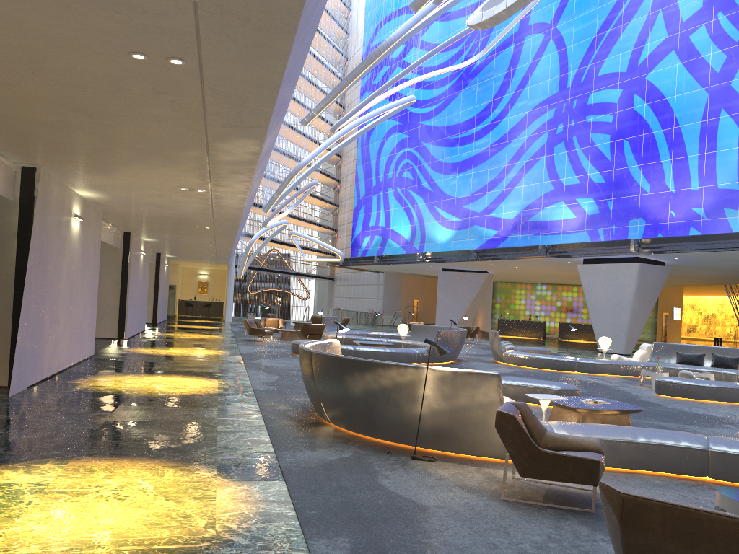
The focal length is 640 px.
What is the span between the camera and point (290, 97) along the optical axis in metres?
7.61

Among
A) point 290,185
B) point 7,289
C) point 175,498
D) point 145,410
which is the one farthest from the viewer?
point 290,185

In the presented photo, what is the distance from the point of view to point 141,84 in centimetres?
568

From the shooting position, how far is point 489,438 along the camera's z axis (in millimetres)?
6784

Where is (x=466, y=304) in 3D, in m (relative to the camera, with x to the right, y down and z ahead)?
(6.16, 0.38, 40.60)

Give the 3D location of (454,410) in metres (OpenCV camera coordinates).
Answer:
(0.90, 1.19, 6.82)

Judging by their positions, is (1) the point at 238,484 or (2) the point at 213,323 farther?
(2) the point at 213,323

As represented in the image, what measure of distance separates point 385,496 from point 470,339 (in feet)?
94.5

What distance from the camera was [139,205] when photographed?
14.0 m

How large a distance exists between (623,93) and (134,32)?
27431 millimetres

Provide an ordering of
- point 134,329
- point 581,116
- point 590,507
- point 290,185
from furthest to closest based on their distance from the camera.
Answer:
point 290,185 > point 581,116 > point 134,329 > point 590,507

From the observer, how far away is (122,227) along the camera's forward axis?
19194 mm

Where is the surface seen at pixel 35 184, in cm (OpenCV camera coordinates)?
(-520, -178, 996)

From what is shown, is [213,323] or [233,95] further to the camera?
[213,323]

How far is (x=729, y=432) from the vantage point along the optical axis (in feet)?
31.6

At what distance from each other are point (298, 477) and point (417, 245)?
35.5 m

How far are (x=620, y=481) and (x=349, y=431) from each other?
3.21m

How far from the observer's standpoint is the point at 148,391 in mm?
10344

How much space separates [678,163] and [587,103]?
5928mm

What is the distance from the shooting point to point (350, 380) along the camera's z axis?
7467 millimetres

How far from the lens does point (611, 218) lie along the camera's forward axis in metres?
28.0

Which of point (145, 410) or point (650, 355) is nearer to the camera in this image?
point (145, 410)

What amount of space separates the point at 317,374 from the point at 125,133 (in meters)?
3.68
